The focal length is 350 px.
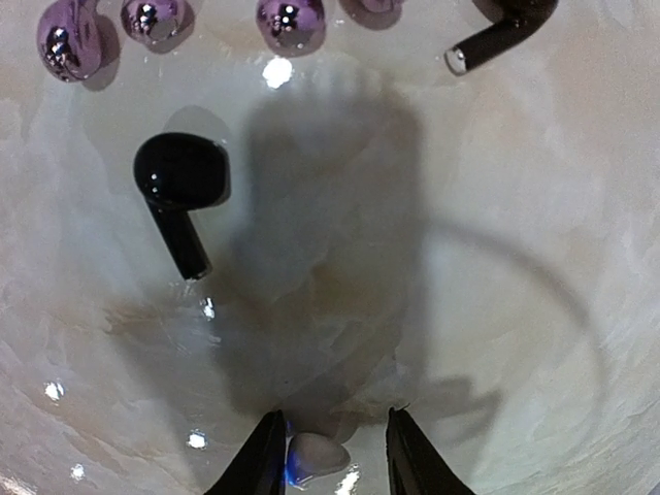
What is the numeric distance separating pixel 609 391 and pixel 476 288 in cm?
9.8

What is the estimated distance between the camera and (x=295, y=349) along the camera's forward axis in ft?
0.28

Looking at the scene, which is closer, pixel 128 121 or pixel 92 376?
pixel 128 121

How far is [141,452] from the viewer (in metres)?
0.10

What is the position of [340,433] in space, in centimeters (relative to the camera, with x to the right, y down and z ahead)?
(0.3, 5.7, 9.7)

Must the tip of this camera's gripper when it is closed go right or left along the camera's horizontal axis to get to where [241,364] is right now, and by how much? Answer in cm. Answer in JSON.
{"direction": "left", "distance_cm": 2.4}

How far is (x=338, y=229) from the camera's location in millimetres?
76

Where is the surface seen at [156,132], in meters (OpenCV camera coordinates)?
(-0.037, -0.024, 0.066)

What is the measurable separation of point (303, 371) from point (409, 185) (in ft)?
0.18

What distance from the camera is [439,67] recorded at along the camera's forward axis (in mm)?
66

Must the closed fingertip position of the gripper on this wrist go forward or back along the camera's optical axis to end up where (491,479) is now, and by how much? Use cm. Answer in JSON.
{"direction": "forward", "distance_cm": 2.3}

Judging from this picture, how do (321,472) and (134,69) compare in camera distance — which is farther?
(321,472)

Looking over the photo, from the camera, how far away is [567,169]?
75 mm

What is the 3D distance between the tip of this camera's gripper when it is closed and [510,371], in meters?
0.06

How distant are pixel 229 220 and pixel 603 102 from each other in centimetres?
10.1

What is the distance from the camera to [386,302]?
8.3 cm

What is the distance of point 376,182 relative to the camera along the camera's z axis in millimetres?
73

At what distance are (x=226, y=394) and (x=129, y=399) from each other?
0.03m

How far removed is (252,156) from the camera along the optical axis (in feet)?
0.23

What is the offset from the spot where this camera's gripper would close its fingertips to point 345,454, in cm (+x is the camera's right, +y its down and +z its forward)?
(0.3, 1.2, 0.3)

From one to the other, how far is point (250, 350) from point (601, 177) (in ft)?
0.35

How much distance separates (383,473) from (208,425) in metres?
0.06

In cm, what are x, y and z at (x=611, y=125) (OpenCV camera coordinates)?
(7.7, -3.3, 7.1)

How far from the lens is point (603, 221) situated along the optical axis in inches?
3.17
